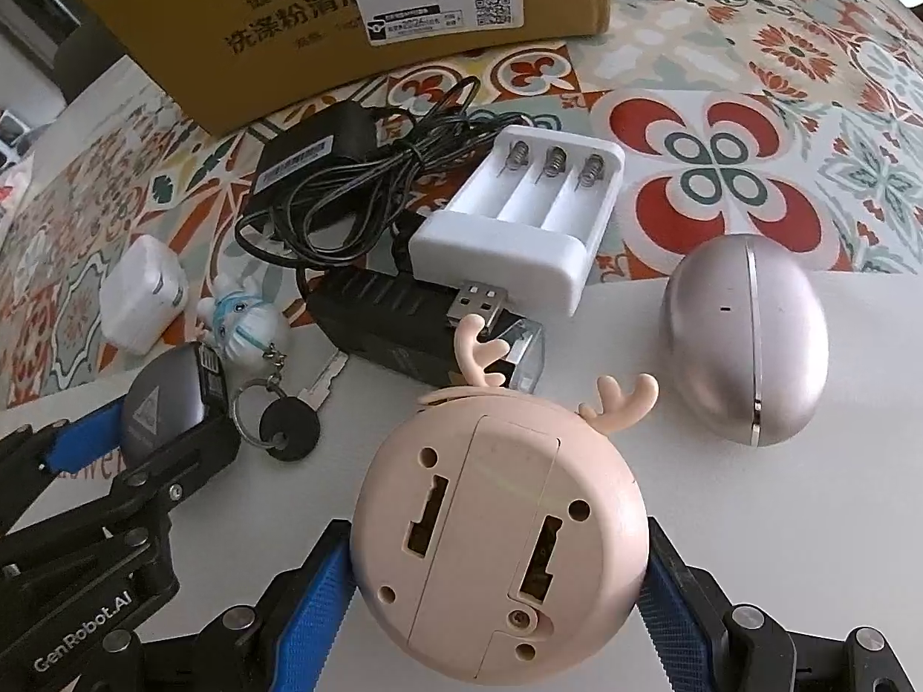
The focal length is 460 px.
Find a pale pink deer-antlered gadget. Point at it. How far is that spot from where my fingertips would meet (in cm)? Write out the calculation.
Where the fingertips would meet: at (495, 534), depth ≈ 12.9 cm
Pale pink deer-antlered gadget: at (503, 538), depth ≈ 9.0 cm
Ahead = object depth − fingertip depth = 9.0 − 12.9 = -3.9 cm
Right of the fingertips ≈ 0.1 cm
Down from the fingertips ≈ -1.0 cm
Total distance = √(ahead² + right² + down²) = √((-3.9)² + 0.1² + (-1.0)²) = 4.0 cm
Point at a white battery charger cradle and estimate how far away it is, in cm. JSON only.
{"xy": [523, 226], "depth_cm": 11.3}
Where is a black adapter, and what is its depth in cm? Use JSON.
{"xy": [387, 321], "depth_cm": 12.1}
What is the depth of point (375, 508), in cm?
9.8
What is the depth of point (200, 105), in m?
0.172
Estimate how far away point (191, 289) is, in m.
0.179
